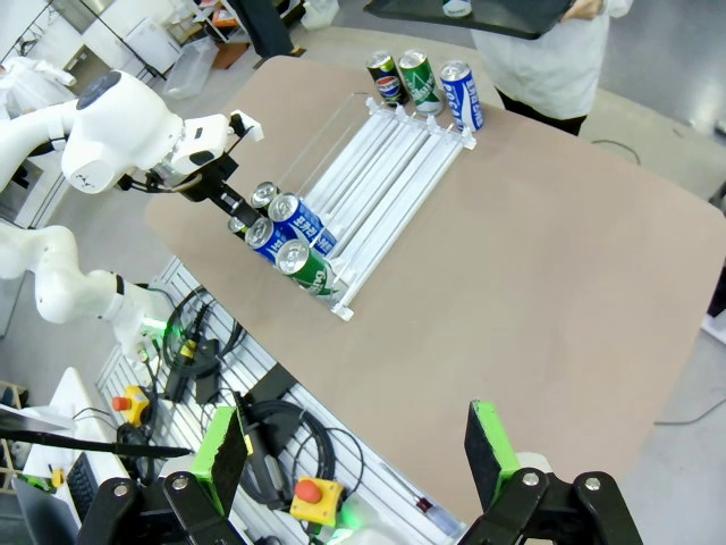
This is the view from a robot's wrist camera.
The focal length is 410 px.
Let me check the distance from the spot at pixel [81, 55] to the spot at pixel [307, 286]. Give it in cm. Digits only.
420.6
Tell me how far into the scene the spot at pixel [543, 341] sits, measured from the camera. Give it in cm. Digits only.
52.3
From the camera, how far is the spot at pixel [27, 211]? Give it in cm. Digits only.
338.4
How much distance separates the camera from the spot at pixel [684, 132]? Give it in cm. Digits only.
136.5
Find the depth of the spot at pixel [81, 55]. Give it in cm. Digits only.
291.0
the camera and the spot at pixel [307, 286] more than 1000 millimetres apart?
No.
